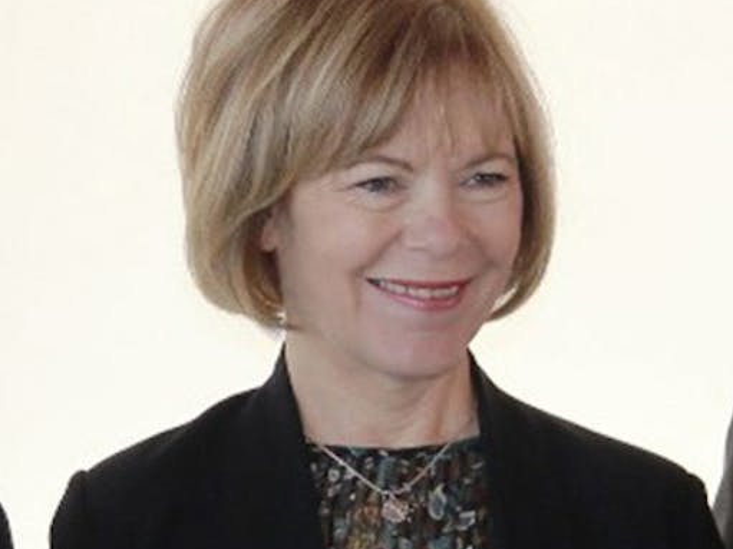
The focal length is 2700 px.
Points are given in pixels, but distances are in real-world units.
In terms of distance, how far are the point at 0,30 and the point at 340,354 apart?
8.21 feet

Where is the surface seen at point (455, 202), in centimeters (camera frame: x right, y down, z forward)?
(9, -7, 268)

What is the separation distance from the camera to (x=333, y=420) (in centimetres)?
279

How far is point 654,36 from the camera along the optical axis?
198 inches

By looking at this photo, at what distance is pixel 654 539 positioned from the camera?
2.79m

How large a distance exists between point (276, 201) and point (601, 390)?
2.42 m

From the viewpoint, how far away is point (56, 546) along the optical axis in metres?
2.73

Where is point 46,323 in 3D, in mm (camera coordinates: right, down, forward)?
(-606, 92, 5166)

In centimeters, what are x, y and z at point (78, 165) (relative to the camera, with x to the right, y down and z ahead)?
(-54, -21, 513)

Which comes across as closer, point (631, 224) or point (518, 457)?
point (518, 457)

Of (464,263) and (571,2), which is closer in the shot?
(464,263)

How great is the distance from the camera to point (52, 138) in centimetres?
513

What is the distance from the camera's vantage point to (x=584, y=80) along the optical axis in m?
5.05

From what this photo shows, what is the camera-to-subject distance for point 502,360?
16.7 ft

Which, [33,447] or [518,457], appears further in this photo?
[33,447]

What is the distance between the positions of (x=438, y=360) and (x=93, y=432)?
2.56 meters

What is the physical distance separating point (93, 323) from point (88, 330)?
2 centimetres

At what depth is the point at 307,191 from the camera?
271cm

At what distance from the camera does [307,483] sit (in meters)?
2.72

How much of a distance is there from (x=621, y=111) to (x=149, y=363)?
3.33 feet

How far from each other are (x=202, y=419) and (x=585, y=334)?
91.5 inches
